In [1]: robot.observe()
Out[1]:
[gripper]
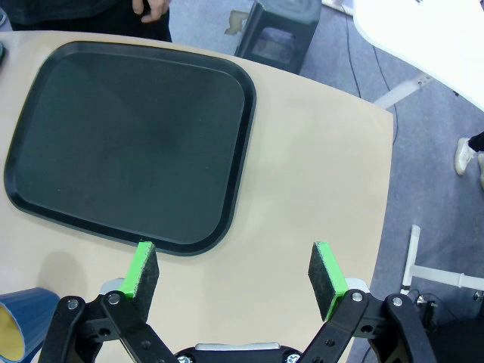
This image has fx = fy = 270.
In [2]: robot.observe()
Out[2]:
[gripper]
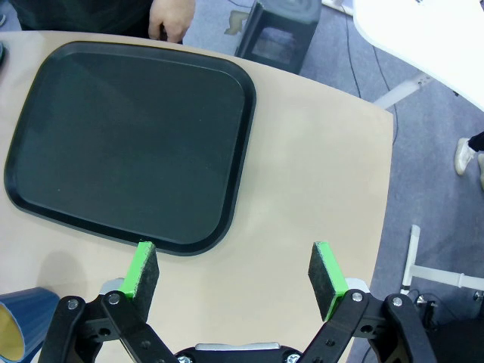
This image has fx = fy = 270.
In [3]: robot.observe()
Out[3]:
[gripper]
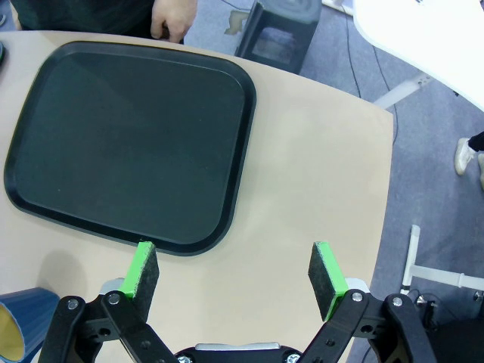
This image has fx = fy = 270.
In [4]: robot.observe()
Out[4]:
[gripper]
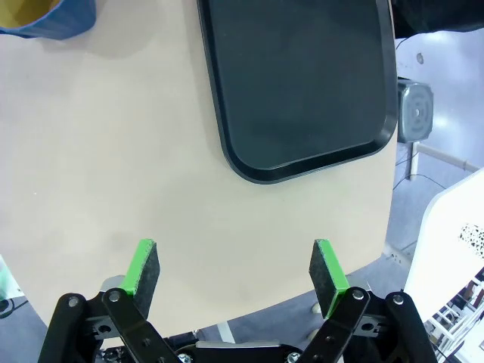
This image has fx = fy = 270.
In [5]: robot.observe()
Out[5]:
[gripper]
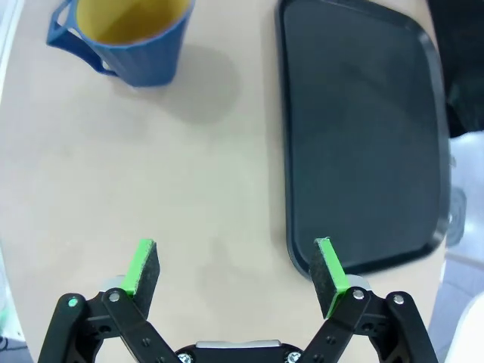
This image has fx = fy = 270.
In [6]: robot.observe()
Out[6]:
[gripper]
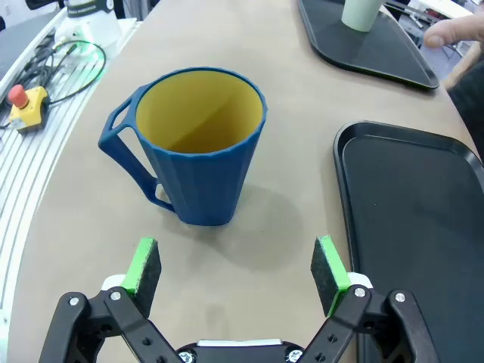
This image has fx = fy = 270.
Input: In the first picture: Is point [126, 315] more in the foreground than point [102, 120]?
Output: Yes.
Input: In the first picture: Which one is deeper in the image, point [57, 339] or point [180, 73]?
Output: Point [180, 73].
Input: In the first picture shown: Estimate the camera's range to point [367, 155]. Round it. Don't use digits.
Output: Thirty-nine centimetres.
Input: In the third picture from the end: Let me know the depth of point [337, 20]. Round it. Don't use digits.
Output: Twenty-eight centimetres.
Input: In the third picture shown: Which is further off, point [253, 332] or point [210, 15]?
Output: Point [210, 15].
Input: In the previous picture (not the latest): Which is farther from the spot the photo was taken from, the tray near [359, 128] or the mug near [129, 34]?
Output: The tray.
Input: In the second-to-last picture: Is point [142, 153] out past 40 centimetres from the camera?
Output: No.
